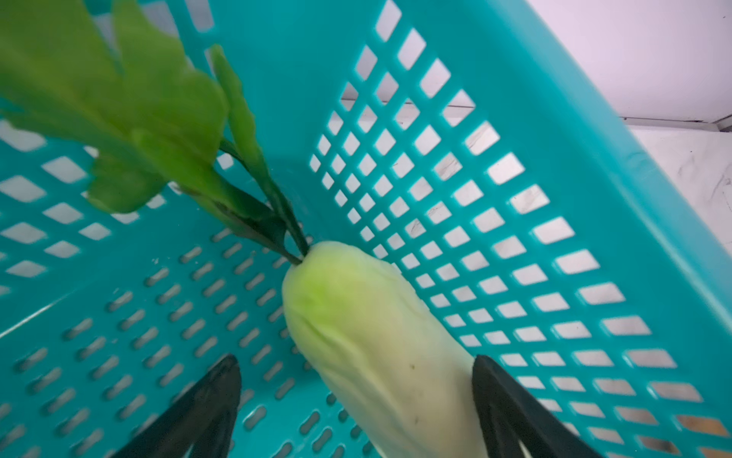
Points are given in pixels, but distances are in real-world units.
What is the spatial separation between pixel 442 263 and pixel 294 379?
83 mm

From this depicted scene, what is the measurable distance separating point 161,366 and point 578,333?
0.509ft

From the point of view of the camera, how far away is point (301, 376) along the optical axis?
0.394 ft

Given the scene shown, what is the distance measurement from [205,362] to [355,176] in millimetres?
100

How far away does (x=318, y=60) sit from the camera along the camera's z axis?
93mm

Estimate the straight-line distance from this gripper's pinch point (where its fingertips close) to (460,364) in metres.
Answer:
0.038

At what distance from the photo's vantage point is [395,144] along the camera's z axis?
92 millimetres

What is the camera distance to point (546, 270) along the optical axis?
0.077 meters

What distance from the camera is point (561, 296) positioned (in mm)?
78

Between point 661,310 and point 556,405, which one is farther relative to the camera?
point 556,405

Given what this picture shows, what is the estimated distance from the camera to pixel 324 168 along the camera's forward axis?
0.406 feet

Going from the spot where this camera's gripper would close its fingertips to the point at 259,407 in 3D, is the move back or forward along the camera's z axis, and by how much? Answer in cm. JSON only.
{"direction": "forward", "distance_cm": 1.9}

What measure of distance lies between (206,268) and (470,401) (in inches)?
4.76

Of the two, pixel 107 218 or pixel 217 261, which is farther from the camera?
pixel 217 261

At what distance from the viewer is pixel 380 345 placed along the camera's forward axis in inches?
3.43

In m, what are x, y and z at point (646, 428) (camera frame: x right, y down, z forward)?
(0.090, 0.059, 0.080)

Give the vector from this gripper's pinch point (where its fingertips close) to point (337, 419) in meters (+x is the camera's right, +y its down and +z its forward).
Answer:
(-0.009, 0.033, 0.025)

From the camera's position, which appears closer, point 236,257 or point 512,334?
point 512,334

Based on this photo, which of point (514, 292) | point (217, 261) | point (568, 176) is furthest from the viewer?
point (217, 261)

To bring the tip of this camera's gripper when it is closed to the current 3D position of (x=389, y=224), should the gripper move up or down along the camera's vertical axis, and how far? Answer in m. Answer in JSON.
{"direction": "up", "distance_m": 0.051}

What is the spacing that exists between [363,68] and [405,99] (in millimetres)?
19

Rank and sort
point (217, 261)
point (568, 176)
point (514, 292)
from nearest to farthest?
point (568, 176), point (514, 292), point (217, 261)

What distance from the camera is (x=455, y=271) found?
10.3 cm

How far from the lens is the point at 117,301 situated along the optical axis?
0.354 ft

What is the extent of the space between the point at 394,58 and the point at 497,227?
0.058 m

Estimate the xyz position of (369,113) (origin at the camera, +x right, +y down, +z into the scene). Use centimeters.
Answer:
(0.4, -4.0, 9.8)

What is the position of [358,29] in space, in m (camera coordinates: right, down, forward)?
(0.000, -0.057, 0.080)
